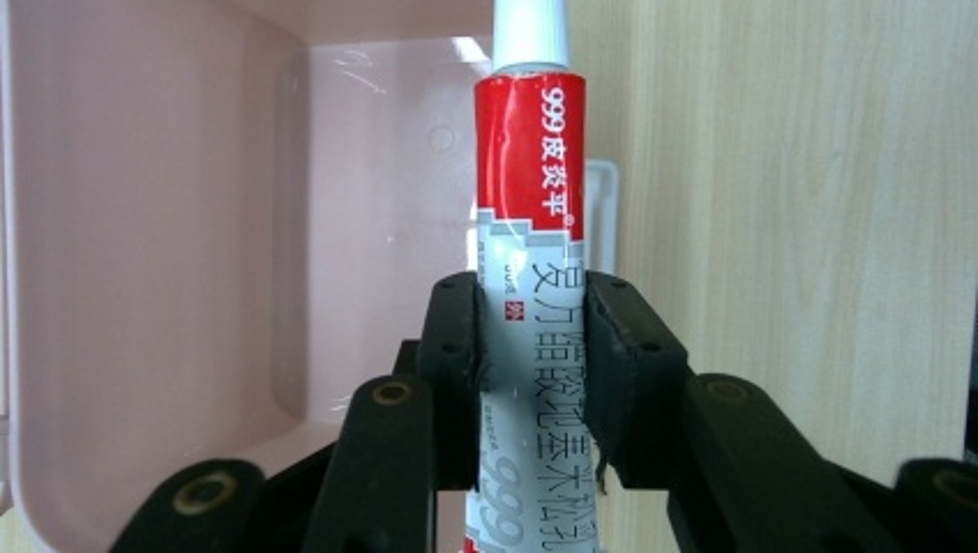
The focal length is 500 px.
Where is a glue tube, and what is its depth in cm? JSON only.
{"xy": [531, 501], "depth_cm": 9.6}
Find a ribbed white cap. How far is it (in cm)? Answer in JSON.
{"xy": [531, 28], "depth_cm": 9.4}
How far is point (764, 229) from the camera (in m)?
0.229
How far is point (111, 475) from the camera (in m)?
0.191
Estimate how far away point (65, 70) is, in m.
0.172
